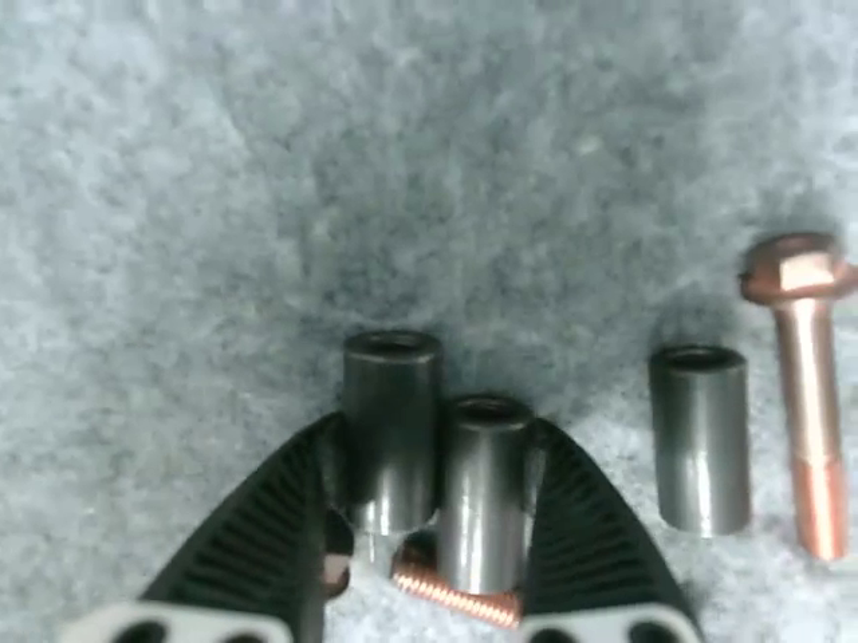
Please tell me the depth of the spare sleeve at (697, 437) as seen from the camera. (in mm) The spare sleeve at (697, 437) lies at roughly 123 mm from the camera.
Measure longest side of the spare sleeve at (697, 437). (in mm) The maximum extent of the spare sleeve at (697, 437) is roughly 40 mm.
